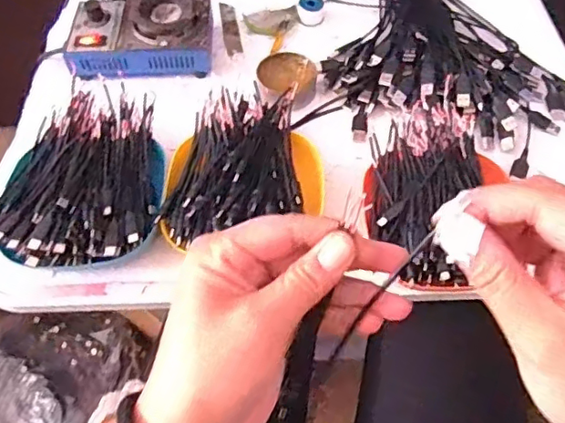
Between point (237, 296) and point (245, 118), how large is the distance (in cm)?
29.5

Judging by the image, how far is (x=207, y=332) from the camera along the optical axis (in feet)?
0.83

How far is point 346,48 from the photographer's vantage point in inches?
24.54

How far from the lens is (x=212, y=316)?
257 millimetres

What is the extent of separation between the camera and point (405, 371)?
0.50 meters

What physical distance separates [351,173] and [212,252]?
298 mm

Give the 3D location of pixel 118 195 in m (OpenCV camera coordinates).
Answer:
(-0.136, -0.015, 0.483)

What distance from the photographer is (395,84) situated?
56.3 cm

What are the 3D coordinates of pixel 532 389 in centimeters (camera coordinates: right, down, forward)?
(9.9, 6.9, 22.9)

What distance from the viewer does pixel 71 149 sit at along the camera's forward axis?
50.9 cm

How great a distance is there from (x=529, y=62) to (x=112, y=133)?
1.444 ft

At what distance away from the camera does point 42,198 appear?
1.580ft

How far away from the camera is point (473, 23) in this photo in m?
0.62

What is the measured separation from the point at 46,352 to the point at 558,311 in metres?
0.79

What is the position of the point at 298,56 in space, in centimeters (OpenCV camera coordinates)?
(1.8, -16.9, 59.7)

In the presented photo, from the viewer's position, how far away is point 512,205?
8.86 inches
